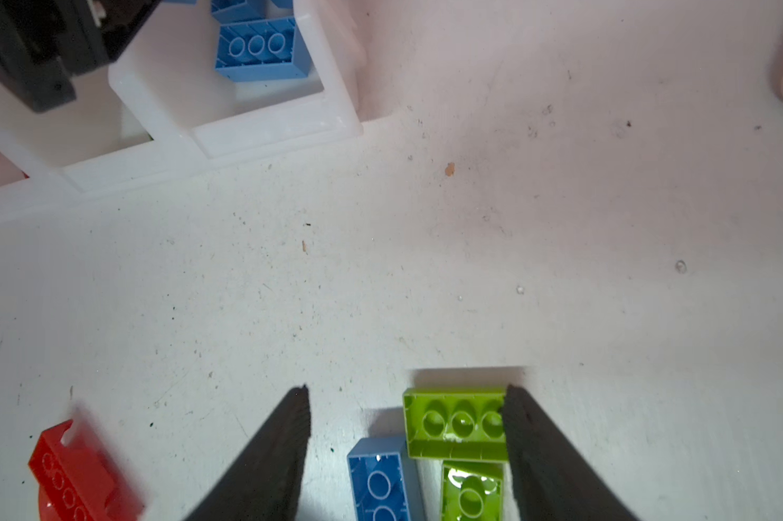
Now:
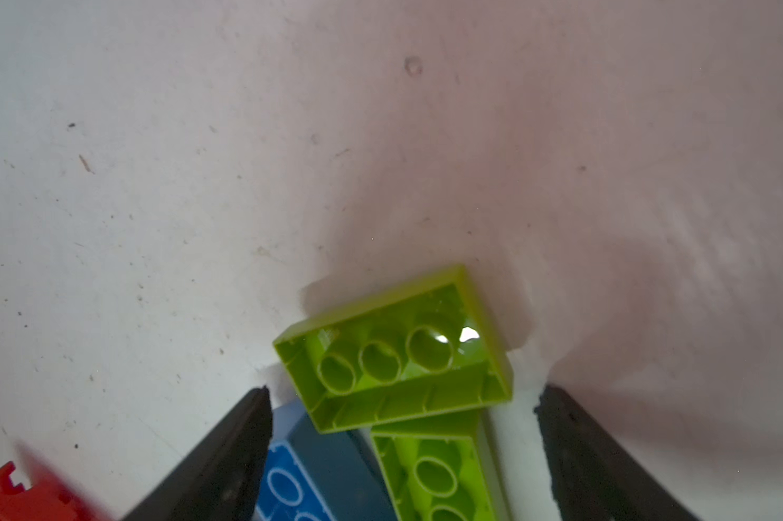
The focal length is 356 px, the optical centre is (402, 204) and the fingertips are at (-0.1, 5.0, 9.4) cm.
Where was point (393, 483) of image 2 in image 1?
[444, 501]
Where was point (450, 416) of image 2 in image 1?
[492, 465]
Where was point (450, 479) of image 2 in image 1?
[480, 505]
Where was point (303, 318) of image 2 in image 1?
[412, 386]
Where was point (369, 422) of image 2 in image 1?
[443, 458]
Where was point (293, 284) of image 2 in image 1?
[413, 365]
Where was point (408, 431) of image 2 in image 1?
[464, 469]
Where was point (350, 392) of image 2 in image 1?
[439, 438]
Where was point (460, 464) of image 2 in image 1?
[488, 497]
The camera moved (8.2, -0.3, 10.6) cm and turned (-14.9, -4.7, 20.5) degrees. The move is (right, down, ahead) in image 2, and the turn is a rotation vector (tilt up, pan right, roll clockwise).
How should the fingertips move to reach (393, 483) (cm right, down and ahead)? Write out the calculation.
Match in image 1: (444, 501)
Lens distortion: small
With the camera's turn undone = (444, 501) rotated by (14.9, 4.7, -20.5) degrees = (539, 343)
Parallax in x = 539 - 393 = 146 px
Pixels from centre = 539 - 402 = 137 px
Depth = (focal length × move right - pixels from centre × move ahead) / parallax = (356 × 8.2 - 137 × 10.6) / 146 = (2919.2 - 1452.2) / 146 = 1467 / 146 = 10.0 cm
Right of the camera ≈ -0.2 cm
Down from the camera ≈ 7.3 cm
Offset = (right, down, depth) - fingertips = (-0.2, 7.3, 10.0) - (-0.1, 5.0, 9.4) = (-0.1, 2.3, 0.6) cm
Is that point where the fingertips would close? no
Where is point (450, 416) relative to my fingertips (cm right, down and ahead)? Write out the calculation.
Match in image 1: (492, 465)
Lens distortion: small
With the camera's turn undone = (492, 465) rotated by (14.9, 4.7, -20.5) degrees = (573, 304)
Parallax in x = 573 - 450 = 123 px
Pixels from centre = 573 - 402 = 171 px
Depth = (focal length × move right - pixels from centre × move ahead) / parallax = (356 × 8.2 - 171 × 10.6) / 123 = (2919.2 - 1812.6) / 123 = 1106.6 / 123 = 9.0 cm
Right of the camera ≈ 1.2 cm
Down from the camera ≈ 5.0 cm
Offset = (right, down, depth) - fingertips = (1.2, 5.0, 9.0) - (-0.1, 5.0, 9.4) = (1.3, 0.0, -0.4) cm
Is that point where the fingertips would close? yes
